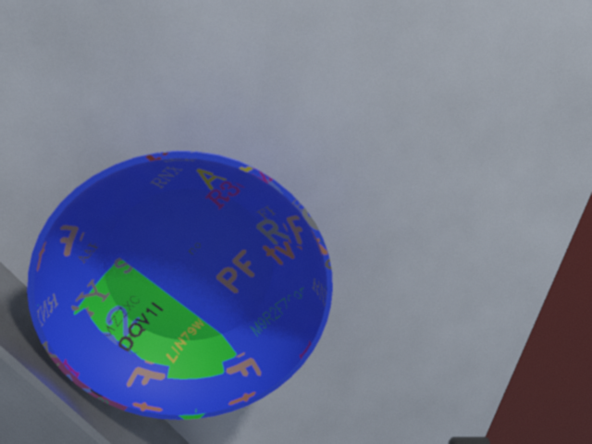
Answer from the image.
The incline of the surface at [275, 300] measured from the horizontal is 40 deg.
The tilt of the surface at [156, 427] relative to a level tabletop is 90 deg.
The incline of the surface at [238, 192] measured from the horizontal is 41 deg.
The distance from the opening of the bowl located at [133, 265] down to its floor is 26 mm.
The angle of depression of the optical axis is 69 deg.
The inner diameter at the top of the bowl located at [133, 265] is 105 mm.
